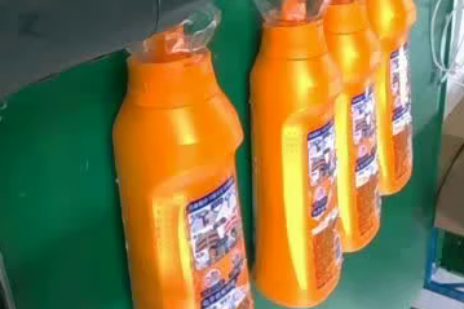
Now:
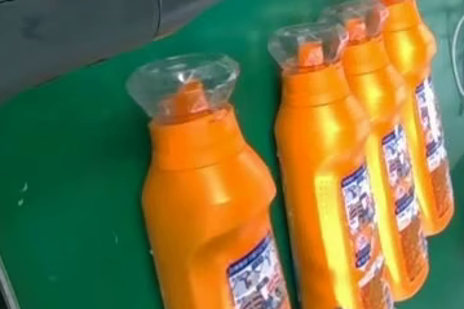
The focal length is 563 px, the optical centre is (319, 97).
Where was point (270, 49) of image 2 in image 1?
out of view
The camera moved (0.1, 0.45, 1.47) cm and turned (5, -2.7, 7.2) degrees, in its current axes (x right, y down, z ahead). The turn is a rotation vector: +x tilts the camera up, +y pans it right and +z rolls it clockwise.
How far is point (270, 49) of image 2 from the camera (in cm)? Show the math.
Same point in image 1: out of view, so can't triangulate
Depth ≈ 44.1 cm
